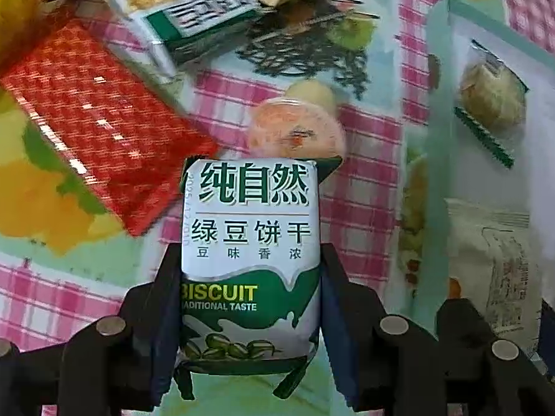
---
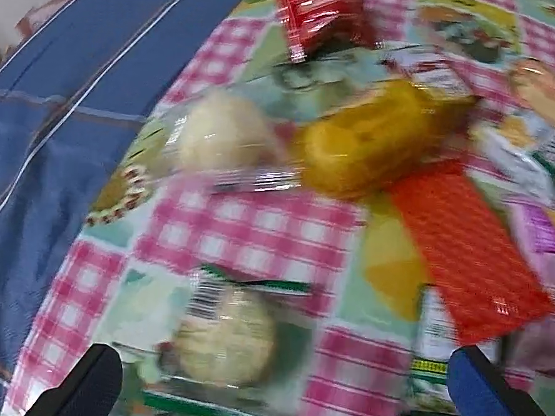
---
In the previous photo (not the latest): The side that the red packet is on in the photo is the left.
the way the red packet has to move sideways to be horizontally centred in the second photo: left.
